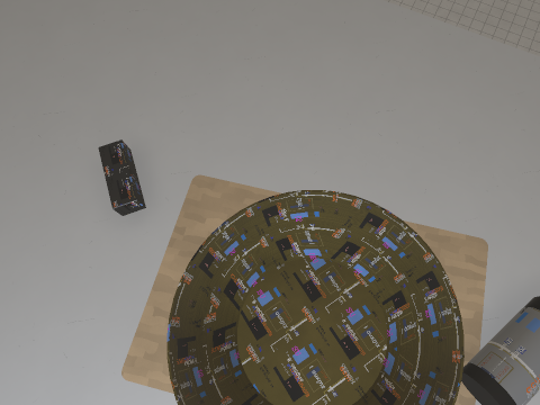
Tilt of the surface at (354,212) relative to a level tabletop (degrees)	85
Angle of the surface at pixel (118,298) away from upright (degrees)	90
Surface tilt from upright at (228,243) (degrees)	7
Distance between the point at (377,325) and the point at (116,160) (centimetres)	40
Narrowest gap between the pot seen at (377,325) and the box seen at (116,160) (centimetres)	17
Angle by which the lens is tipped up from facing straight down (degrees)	21
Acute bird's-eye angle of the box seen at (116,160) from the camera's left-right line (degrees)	70
